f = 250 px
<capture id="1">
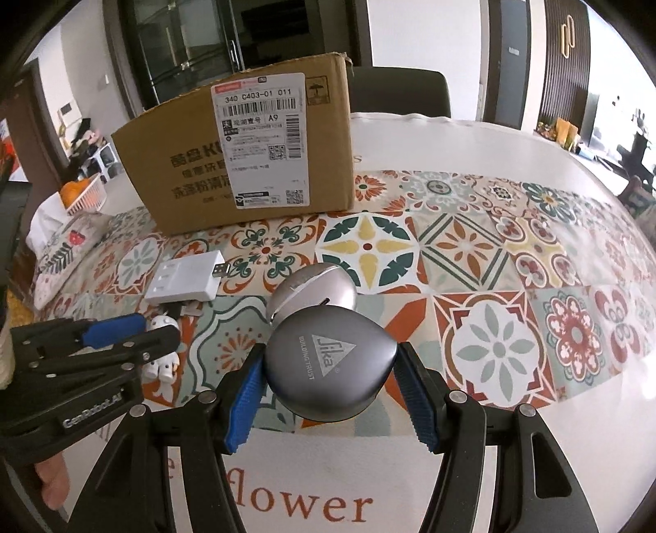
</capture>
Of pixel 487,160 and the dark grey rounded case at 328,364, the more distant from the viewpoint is pixel 487,160.
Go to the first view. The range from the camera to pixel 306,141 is 18.1 cm.
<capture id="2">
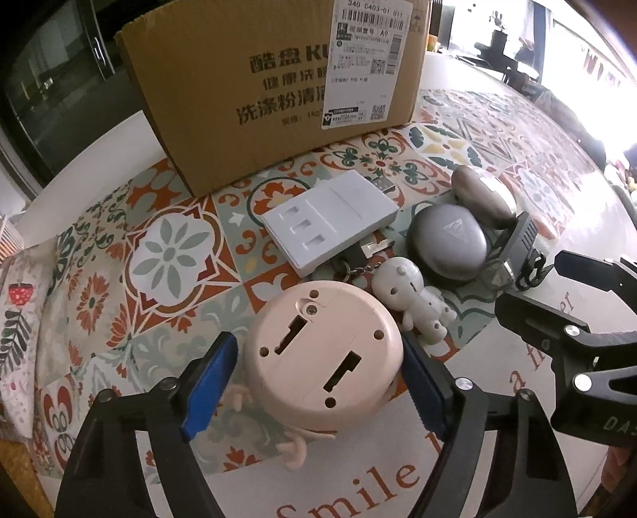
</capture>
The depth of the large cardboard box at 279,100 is 13.8 cm.
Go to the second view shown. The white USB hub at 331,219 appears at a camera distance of 14.3 cm.
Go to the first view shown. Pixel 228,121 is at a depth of 16.1 cm.
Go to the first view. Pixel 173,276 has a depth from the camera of 19.8 cm.
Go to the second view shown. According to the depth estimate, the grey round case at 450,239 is 12.3 cm from the camera.
